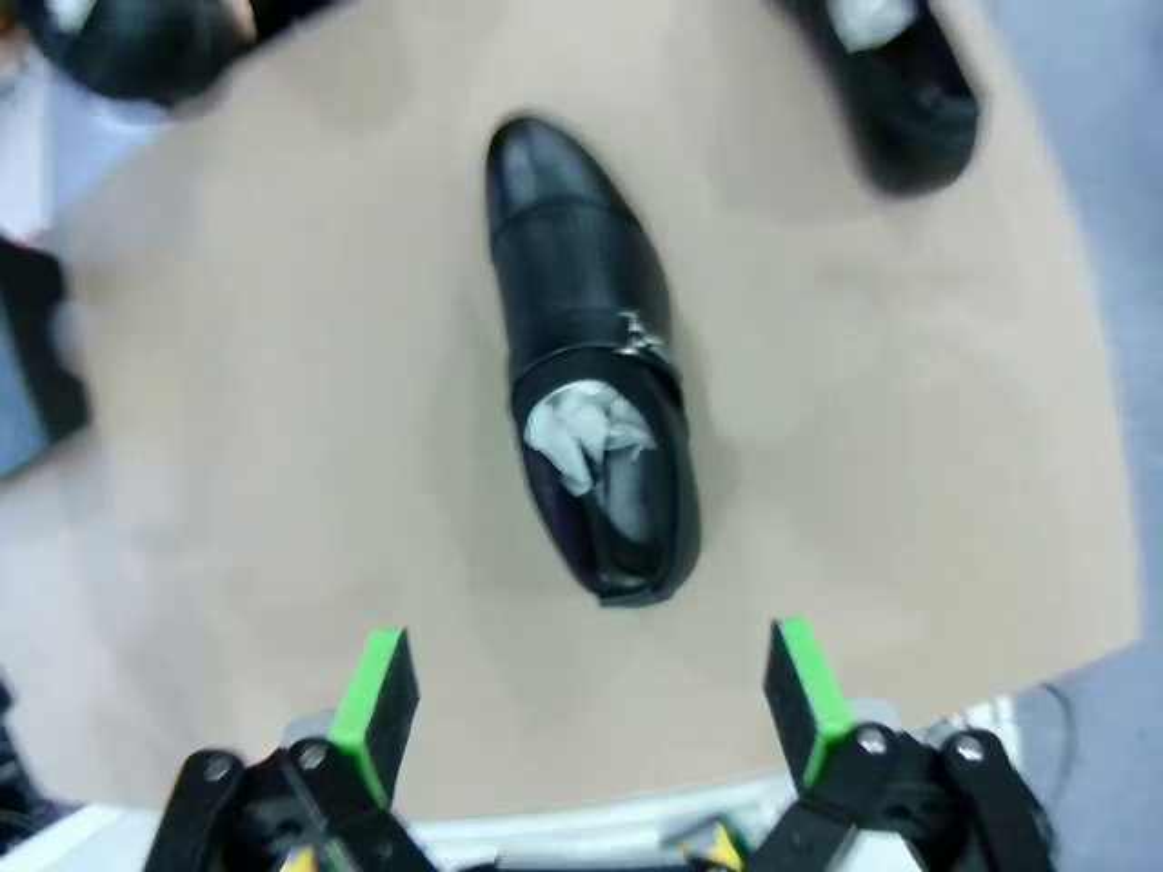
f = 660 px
> i need the depth for the glossy black shoe
Tell me briefly.
Around 28.8 cm.
> For my lab report, what is the width of the glossy black shoe? Tell me briefly.
Maybe 7.5 cm.
